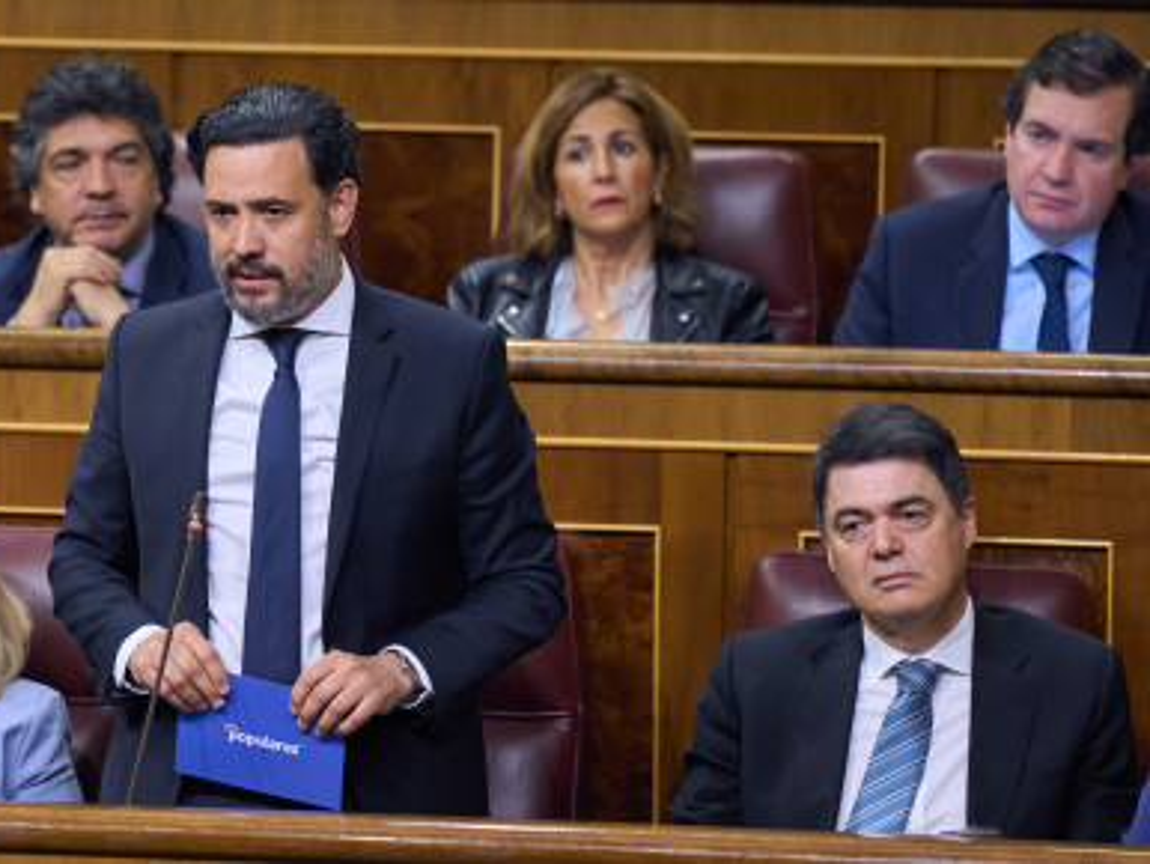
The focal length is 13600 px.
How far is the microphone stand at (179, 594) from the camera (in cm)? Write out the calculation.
Opposite edges: (203, 492), (133, 805)
Real size ≈ 34.4 cm
Apparent size = √((203 - 133)² + (805 - 492)²) = 321 px
Depth = focal length · real size / apparent size = 13600 · 34.4 / 321 = 1457.4 cm
